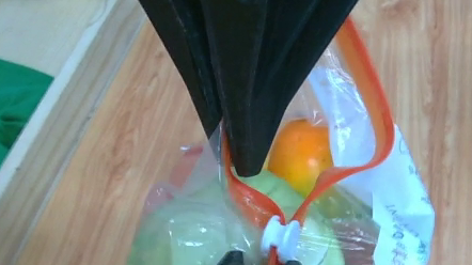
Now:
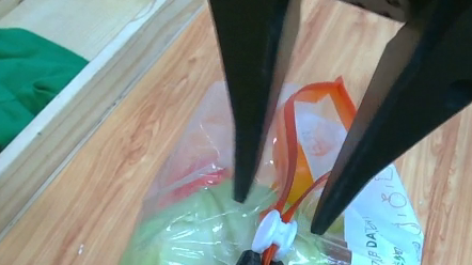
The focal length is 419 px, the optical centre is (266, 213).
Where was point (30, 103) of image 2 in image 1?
[1, 135]
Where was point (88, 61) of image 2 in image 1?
[51, 77]
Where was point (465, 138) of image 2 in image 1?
[456, 90]
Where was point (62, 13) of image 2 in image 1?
[13, 27]
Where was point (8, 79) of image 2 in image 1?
out of view
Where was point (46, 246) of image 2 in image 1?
out of view
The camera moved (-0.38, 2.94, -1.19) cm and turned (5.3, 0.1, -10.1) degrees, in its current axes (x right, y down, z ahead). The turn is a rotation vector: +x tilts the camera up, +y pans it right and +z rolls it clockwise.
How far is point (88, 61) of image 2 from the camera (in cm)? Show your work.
Same point in image 1: (51, 77)
Lens distortion: small
Corrected for the turn = (51, 77) rotated by (-5.3, -0.1, 10.1) degrees = (79, 84)
Disparity in y = 84 - 61 = 23 px
Pixels from centre = 84 - 213 = -129 px
Depth = (focal length * move down - pixels from centre * move ahead) / disparity = (419 * 2.94 - (-129) * (-1.19)) / 23 = (1231.86 - 153.51) / 23 = 1078.35 / 23 = 46.9 cm
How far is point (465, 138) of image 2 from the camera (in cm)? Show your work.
Same point in image 1: (456, 90)
Lens distortion: small
Corrected for the turn = (456, 90) rotated by (-5.3, -0.1, 10.1) degrees = (466, 165)
Disparity in y = 165 - 138 = 27 px
Pixels from centre = 165 - 213 = -48 px
Depth = (focal length * move down - pixels from centre * move ahead) / disparity = (419 * 2.94 - (-48) * (-1.19)) / 27 = (1231.86 - 57.12) / 27 = 1174.74 / 27 = 43.5 cm
